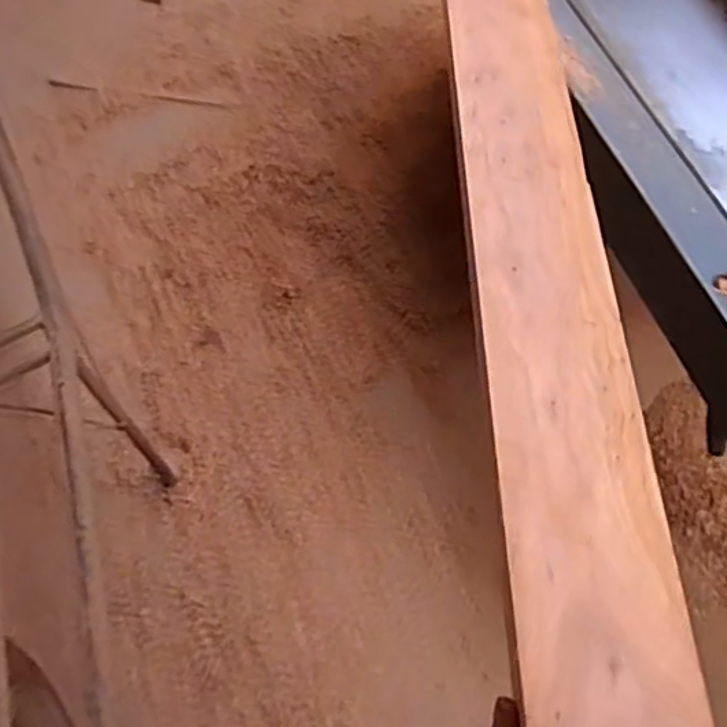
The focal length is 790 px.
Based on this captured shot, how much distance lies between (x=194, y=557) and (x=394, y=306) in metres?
0.644

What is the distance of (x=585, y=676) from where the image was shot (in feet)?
1.447

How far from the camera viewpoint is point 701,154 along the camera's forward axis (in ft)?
2.657

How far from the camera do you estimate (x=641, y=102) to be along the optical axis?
2.832 feet

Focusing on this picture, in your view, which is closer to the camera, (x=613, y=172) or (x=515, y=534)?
(x=515, y=534)

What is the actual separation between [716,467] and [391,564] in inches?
25.36

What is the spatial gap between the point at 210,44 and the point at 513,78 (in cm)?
191.4

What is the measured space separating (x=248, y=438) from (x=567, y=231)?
121.6 centimetres

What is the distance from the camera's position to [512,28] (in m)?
0.738

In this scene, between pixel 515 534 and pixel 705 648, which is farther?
pixel 705 648

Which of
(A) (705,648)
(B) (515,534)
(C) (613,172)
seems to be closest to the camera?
(B) (515,534)

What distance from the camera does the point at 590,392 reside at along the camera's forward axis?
531 mm

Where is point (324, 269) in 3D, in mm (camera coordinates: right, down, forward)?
(-66, -225, 1891)

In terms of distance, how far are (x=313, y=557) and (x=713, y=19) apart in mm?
1159

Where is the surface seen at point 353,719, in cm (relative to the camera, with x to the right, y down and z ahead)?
(0.5, 60.1, 142.9)

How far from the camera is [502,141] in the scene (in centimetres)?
66.1

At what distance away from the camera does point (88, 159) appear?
91.74 inches

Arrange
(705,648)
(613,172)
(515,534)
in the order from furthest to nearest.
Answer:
(705,648) → (613,172) → (515,534)

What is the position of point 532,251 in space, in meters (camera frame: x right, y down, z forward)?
(0.135, -0.088, 0.597)

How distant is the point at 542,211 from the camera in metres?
0.620

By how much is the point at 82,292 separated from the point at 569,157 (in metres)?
1.564

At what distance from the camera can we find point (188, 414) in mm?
1819
